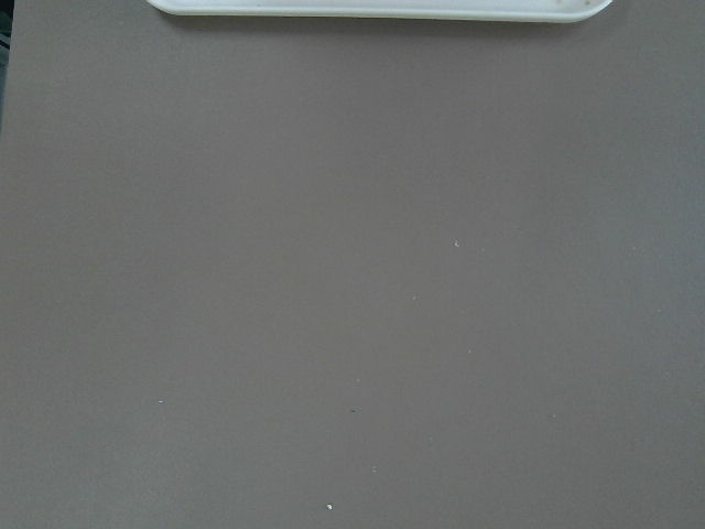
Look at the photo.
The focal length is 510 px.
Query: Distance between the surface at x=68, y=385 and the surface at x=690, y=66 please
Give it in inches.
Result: roughly 17 inches
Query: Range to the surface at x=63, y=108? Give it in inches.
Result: roughly 14 inches
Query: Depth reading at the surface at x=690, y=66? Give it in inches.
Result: roughly 12 inches
